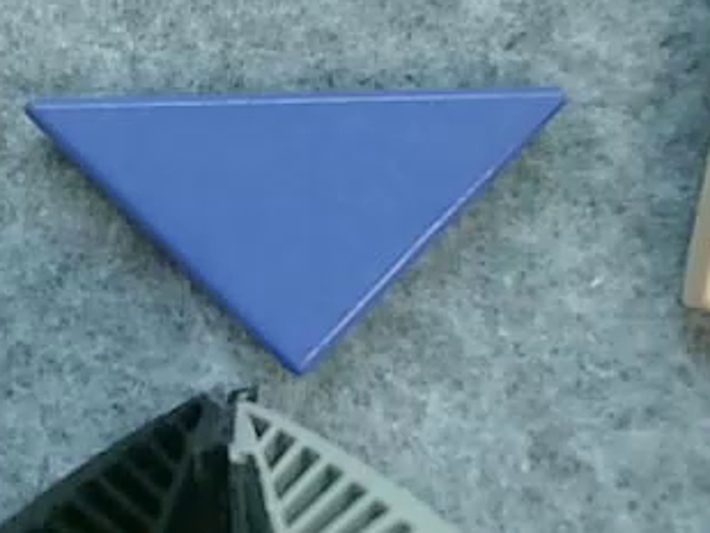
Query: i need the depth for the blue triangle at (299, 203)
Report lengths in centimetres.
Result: 11.7 centimetres
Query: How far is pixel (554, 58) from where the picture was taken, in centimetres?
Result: 12.9 centimetres
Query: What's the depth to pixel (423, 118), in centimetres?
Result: 12.0 centimetres
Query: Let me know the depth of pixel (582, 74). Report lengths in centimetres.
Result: 12.9 centimetres
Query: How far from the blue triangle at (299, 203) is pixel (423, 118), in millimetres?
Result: 17 millimetres
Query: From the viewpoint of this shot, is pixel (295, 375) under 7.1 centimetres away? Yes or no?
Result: No
